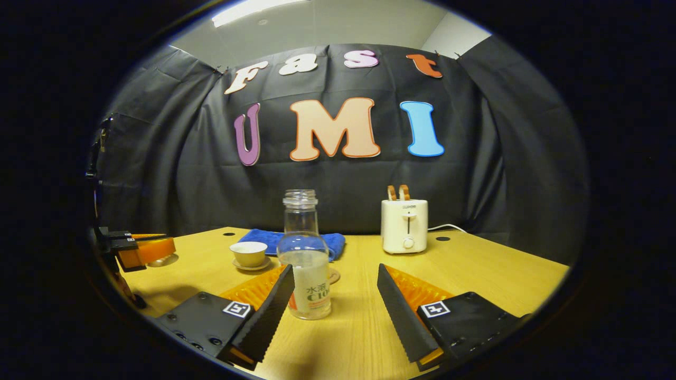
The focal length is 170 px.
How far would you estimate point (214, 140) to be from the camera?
741 mm

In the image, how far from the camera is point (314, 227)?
0.614 feet

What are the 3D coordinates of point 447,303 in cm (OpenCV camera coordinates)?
(6.0, 6.8, 6.1)

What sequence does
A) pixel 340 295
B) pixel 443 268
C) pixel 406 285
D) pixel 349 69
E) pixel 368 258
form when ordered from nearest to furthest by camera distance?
1. pixel 406 285
2. pixel 340 295
3. pixel 443 268
4. pixel 368 258
5. pixel 349 69

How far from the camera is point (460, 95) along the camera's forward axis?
22.01 inches

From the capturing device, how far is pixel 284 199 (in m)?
0.18

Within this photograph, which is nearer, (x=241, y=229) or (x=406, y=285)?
(x=406, y=285)

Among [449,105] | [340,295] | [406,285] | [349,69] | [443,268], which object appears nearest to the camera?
[406,285]

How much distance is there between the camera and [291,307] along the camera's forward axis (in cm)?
17.2

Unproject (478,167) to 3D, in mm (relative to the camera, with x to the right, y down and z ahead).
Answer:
(612, -138, 551)

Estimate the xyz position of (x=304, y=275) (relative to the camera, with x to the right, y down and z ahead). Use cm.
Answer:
(-3.8, 10.0, 16.3)

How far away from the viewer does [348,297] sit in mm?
240

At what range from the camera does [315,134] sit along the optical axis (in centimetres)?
66.9

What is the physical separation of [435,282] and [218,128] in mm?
1205

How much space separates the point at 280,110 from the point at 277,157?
0.889 feet

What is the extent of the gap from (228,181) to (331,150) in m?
0.55

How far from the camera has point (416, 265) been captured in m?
0.35

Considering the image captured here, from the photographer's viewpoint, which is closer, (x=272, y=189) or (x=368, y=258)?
(x=368, y=258)

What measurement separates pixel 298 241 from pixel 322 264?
1.59 inches

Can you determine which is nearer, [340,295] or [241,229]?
[340,295]

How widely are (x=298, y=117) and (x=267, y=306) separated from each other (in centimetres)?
77.5

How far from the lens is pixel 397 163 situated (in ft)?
2.11

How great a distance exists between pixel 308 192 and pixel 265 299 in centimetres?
13.4
